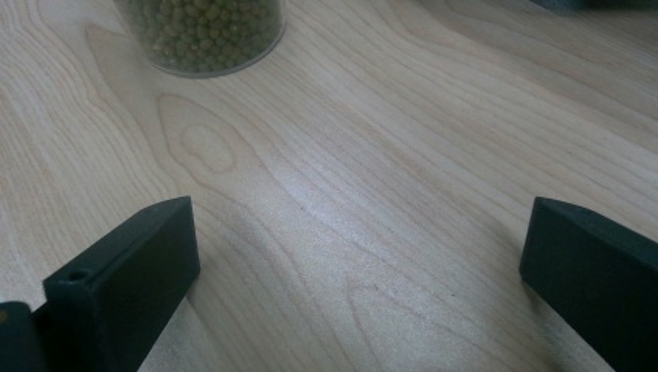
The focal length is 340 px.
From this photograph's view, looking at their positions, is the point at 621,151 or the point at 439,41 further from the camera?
the point at 439,41

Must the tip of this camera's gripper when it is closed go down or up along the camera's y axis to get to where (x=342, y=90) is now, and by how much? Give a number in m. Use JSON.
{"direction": "up", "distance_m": 0.039}

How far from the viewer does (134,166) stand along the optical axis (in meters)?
0.101

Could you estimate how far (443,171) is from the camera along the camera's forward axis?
3.89 inches

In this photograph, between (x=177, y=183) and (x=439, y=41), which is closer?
(x=177, y=183)

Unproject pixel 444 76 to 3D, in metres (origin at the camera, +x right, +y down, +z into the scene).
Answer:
(0.040, -0.038, 0.115)

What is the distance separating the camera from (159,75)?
11.7 centimetres

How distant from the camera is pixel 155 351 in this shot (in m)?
0.078

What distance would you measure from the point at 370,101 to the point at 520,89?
2.01 inches

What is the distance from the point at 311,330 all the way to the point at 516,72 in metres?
0.107

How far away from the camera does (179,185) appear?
0.098m

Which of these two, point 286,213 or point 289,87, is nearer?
point 286,213

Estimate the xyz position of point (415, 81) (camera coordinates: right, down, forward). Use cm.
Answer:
(2.9, -3.6, 11.4)

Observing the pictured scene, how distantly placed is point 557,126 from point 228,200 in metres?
0.104

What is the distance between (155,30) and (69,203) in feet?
0.188

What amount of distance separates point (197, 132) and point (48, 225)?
0.157ft

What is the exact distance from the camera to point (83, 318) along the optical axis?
0.161 ft

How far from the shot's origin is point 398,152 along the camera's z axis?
102 mm

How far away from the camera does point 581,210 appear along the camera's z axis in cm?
6.8

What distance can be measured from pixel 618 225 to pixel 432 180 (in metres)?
0.043

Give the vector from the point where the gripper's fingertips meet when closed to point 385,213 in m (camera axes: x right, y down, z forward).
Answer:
(0.007, 0.001, -0.019)

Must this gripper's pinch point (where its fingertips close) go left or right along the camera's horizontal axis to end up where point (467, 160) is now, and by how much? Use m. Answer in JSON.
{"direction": "right", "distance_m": 0.033}

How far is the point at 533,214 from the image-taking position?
0.242 ft

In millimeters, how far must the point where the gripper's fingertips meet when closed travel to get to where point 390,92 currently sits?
40

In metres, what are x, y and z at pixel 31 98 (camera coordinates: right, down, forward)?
(-0.100, -0.030, 0.113)
